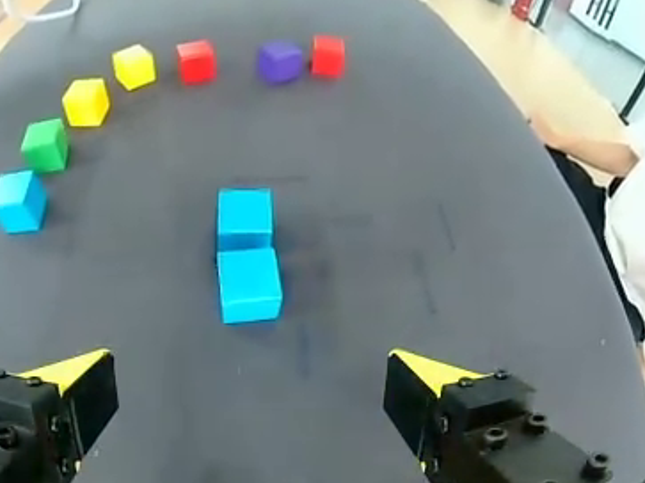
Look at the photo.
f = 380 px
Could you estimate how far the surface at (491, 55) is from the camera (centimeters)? 230.1
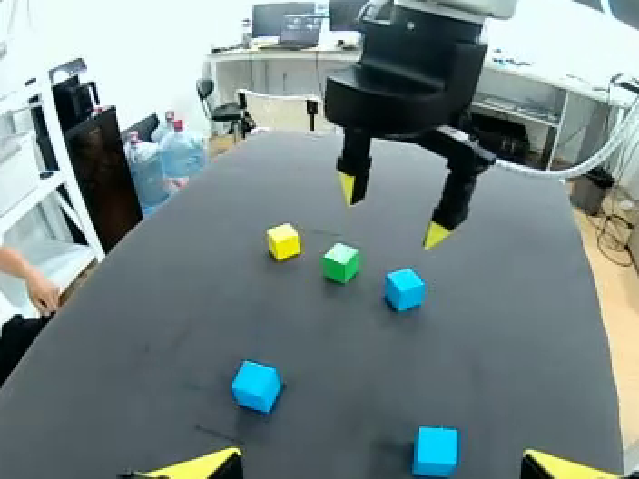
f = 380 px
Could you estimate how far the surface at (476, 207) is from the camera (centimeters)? 57.4
